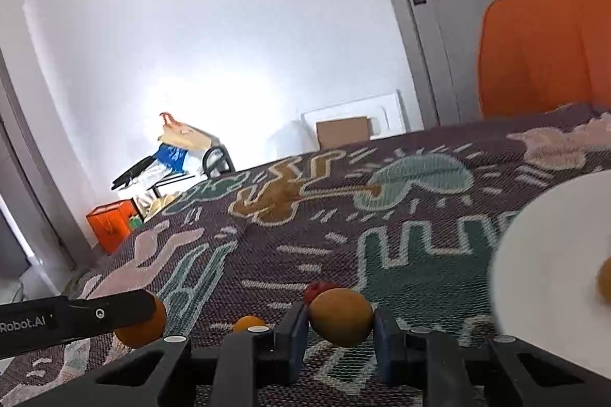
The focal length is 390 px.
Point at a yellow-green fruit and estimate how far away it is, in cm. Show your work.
Location: (341, 315)
Edges: (310, 317), (373, 317)
Size in pixels = 373 − 310 = 63 px
Real size ≈ 2.0 cm
Distance from the camera = focal length × real size / size in pixels = 390 × 2.0 / 63 = 12.4 cm
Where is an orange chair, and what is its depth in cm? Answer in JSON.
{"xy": [585, 55], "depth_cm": 59.1}
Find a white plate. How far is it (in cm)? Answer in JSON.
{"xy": [549, 251], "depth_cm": 20.2}
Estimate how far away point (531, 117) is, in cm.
43.8
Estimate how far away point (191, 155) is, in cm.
178.3
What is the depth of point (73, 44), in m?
1.747
